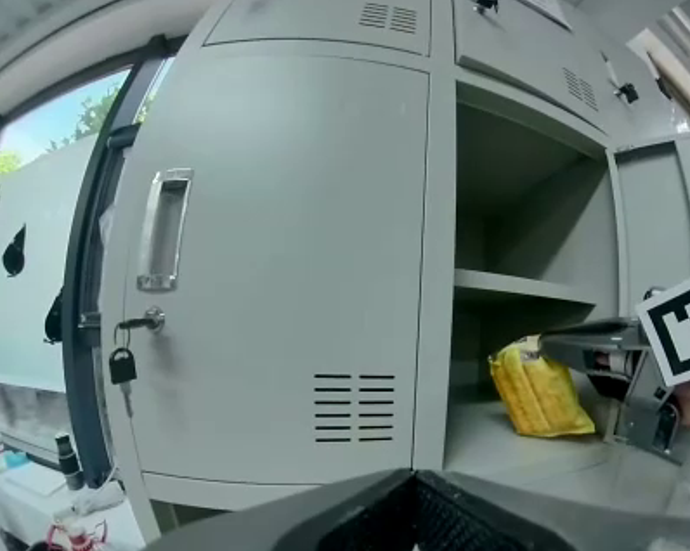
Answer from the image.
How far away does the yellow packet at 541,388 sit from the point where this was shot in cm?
~21.7 cm
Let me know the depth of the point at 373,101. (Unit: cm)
~24.5 cm
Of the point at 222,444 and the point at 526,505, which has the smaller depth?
the point at 526,505
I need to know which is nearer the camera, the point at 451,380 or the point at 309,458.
the point at 309,458
